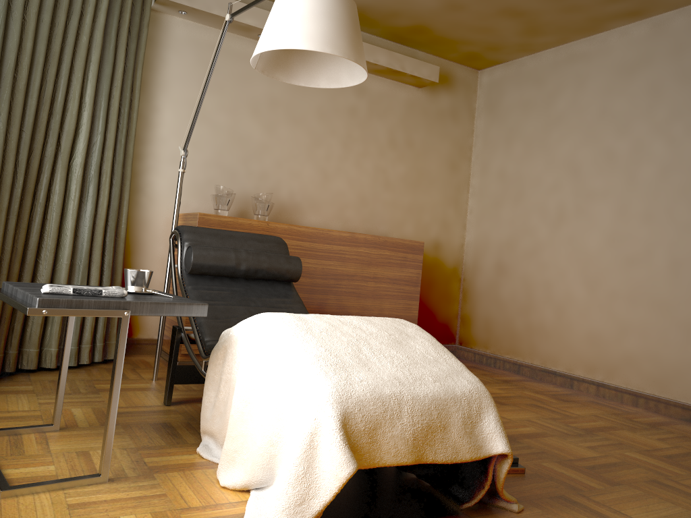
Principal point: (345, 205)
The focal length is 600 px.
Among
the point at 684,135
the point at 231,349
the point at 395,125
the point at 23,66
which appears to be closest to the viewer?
the point at 231,349

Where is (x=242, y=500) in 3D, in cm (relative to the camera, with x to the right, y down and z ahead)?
(-29, 84, 169)

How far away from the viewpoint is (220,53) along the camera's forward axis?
13.2 ft

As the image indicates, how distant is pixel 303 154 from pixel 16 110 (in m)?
2.04

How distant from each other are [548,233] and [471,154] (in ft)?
3.63

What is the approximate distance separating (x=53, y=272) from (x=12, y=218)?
45 centimetres

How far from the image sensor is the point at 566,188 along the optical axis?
4273mm

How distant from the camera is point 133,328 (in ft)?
12.1

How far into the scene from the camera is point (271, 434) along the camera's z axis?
170cm

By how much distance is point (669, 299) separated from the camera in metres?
3.54

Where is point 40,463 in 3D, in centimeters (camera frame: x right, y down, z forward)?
(-93, 78, 181)

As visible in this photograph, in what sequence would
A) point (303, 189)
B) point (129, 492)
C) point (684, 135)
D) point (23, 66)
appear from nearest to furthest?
point (129, 492) → point (23, 66) → point (684, 135) → point (303, 189)

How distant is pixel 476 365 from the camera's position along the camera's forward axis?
15.1 feet

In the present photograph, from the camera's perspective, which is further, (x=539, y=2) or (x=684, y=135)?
(x=539, y=2)

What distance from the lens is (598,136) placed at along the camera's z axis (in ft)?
13.5

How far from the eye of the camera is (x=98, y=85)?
127 inches

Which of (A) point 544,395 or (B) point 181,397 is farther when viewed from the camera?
(A) point 544,395

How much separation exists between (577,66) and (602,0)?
0.68 metres

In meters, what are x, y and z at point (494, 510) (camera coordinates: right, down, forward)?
(0.45, 0.92, 1.80)

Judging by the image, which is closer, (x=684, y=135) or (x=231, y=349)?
(x=231, y=349)

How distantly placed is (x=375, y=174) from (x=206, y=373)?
8.62 ft

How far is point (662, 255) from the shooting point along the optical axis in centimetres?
360

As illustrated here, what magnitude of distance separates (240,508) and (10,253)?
1.73 meters
